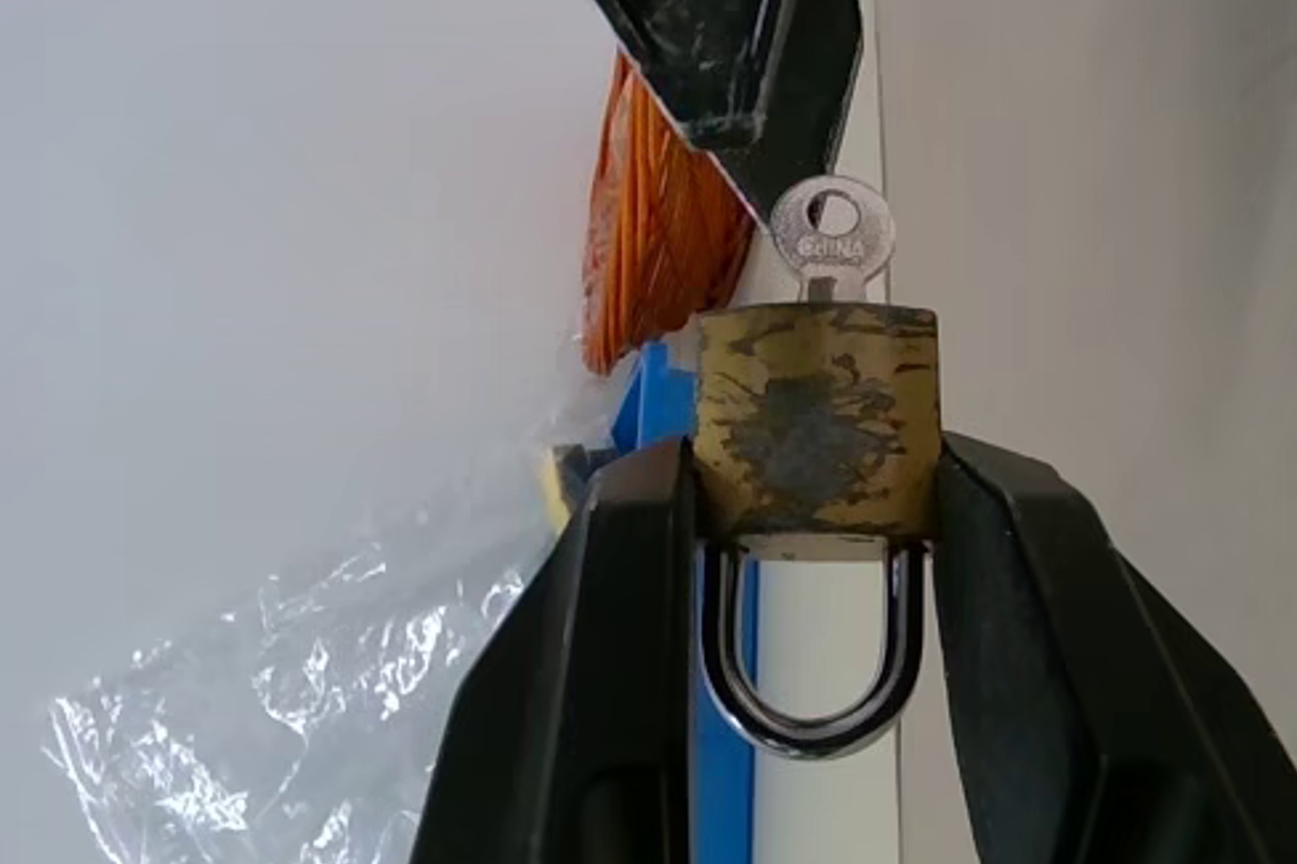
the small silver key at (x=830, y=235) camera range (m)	0.104
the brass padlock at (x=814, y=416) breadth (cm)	2.1
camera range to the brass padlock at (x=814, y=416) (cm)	9.3
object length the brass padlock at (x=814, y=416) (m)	0.056
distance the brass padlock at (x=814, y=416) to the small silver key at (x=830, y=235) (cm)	2.1
